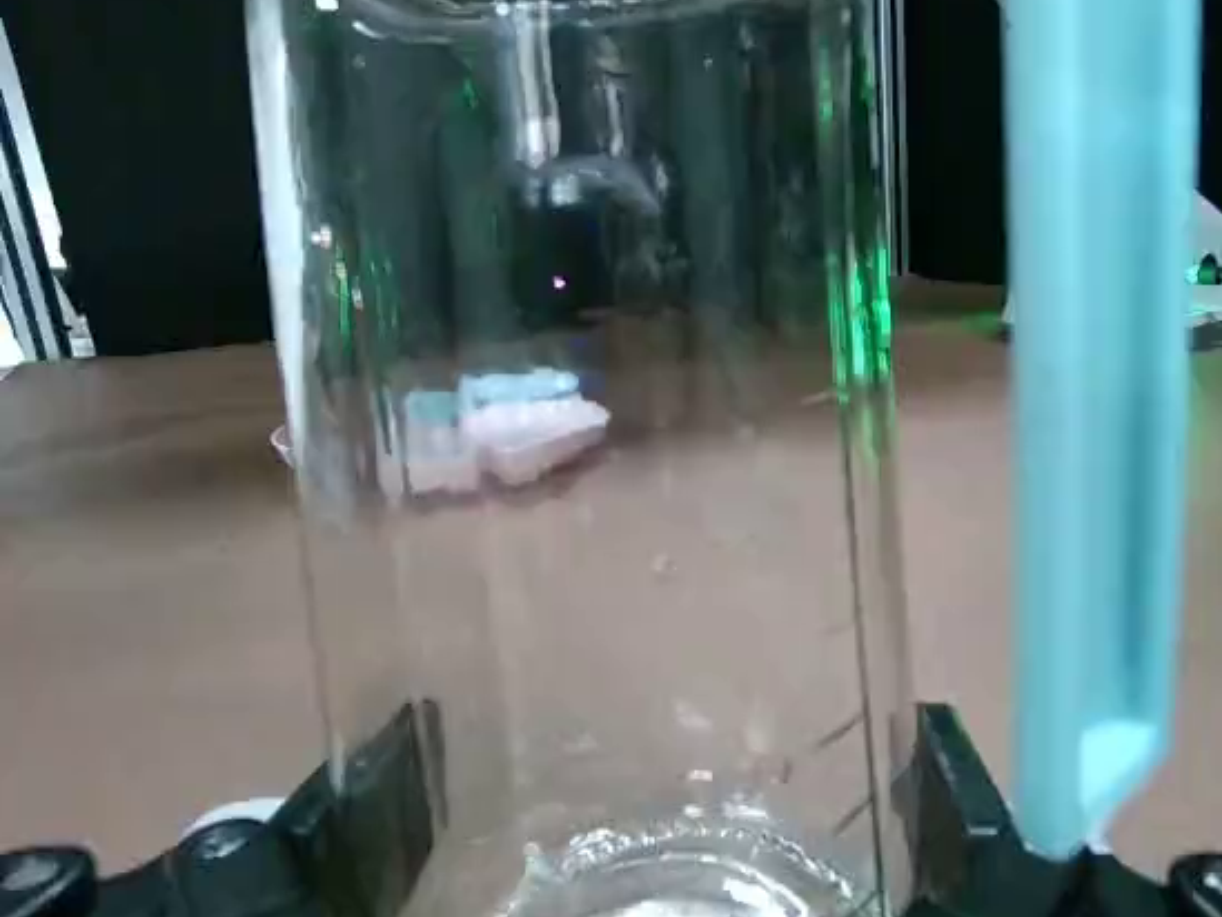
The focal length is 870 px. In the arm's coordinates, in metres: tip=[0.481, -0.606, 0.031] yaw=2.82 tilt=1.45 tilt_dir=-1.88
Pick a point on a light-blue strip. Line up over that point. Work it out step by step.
Light-blue strip: pixel (1091, 339)
Spot straight below the gripper: (689, 875)
Error right in the image ≈ 0.055 m
Error up in the image ≈ -0.048 m, after correcting for the viewing angle (in raw pixels, the point is above the landing spot)
Image right, in the arm's axes = (cos(yaw), sin(yaw)) = (cos(2.82), sin(2.82)) = (-0.949, 0.316)
Image up, in the arm's axes = (-sin(yaw), cos(yaw)) = (-0.316, -0.949)
Move = error right × image right + error up × image up = 0.055 × (-0.949, 0.316) + (-0.048) × (-0.316, -0.949) = (-0.037, 0.063) m
Target = tip + move = (0.481, -0.606) + (-0.037, 0.063) = (0.444, -0.543) m
Length of the move = √((-0.037)² + 0.063²) = 0.073 m
Lined up to begin with (within 0.02 m)? 0.073 ≥ 0.02, so no
